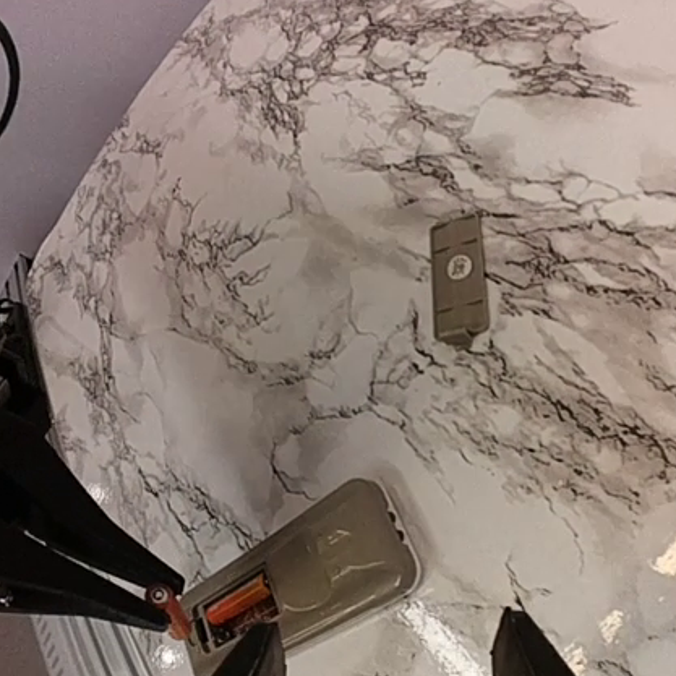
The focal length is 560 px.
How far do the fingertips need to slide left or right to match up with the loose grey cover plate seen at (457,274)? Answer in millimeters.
Right by 32 millimeters
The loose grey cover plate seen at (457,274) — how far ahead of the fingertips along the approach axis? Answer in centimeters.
16.1 centimeters
